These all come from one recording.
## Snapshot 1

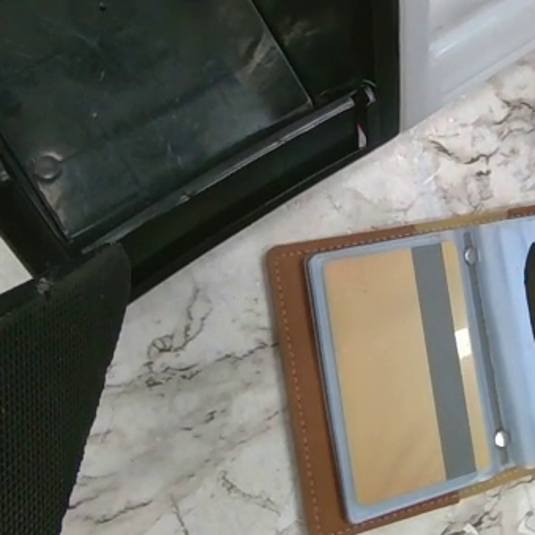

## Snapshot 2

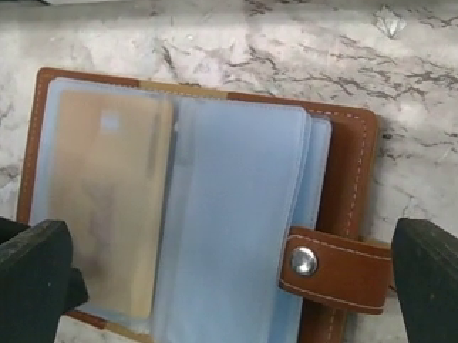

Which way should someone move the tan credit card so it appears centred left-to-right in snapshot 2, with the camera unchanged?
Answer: Right
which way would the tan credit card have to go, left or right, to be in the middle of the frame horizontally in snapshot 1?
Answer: Left
